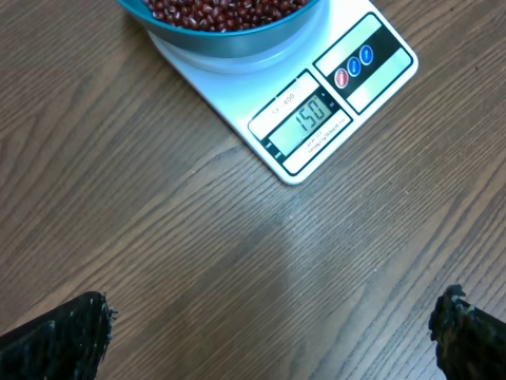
- the display at pixel column 311, row 114 measured length: 2.0 inches
- the display at pixel column 311, row 114 width across: 0.8 inches
- camera range to the scale: 10.5 inches
